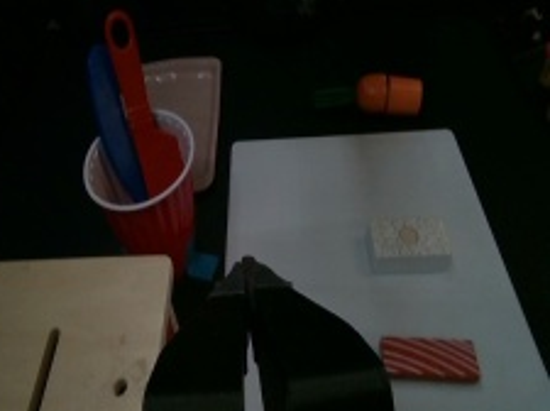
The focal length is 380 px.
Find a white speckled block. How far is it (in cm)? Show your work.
Location: (394, 245)
Opposite edges: (370, 245), (448, 245)
Span in the image = 448 - 370 = 78 px
True span ~ 7.2 cm
Distance = focal length * true span / span in the image = 380 * 7.2 / 78 = 35.1 cm
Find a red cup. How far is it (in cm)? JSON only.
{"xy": [165, 223], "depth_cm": 33.4}
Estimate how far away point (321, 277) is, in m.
0.384
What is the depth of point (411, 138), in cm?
47.3
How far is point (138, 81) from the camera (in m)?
0.345
